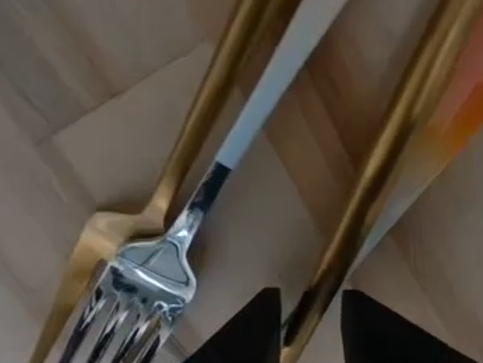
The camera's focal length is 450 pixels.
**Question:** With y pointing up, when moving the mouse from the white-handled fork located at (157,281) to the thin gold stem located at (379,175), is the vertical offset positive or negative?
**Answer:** positive

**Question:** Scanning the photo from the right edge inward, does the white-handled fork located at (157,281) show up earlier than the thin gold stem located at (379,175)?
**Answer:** no

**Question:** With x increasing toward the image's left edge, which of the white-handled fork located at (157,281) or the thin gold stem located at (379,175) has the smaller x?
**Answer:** the thin gold stem

